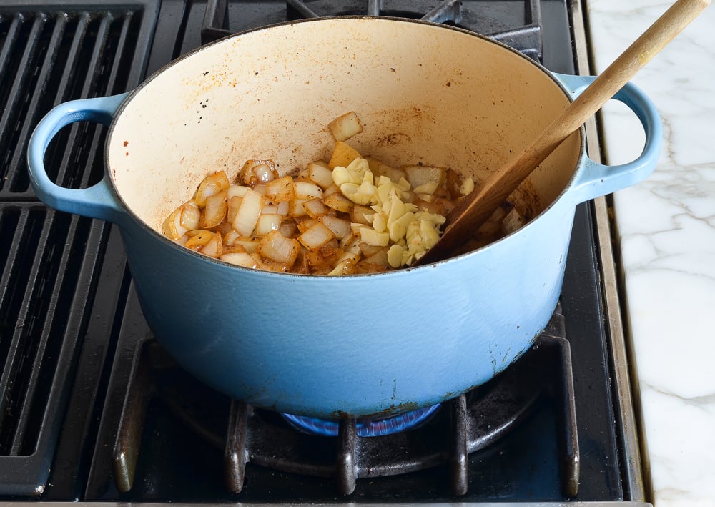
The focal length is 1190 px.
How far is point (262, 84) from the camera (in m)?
0.760
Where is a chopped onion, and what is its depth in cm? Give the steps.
Position in the image: (248, 213)
Endpoints: (240, 234), (255, 192)
Size in the image = sqrt((255 - 240)**2 + (234 - 192)**2) = 45 px
Actual size ~ 2.9 cm
Depth = focal length * actual size / size in the image = 1190 * 2.9 / 45 = 76.7 cm
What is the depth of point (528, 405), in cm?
66.0
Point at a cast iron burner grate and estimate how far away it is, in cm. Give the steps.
Position in the image: (353, 448)
Endpoints: (117, 433), (575, 419)
Size in the image = sqrt((575 - 117)**2 + (433 - 419)**2) = 458 px
Actual size ~ 25.1 cm
Depth = focal length * actual size / size in the image = 1190 * 25.1 / 458 = 65.2 cm
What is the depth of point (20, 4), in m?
0.903
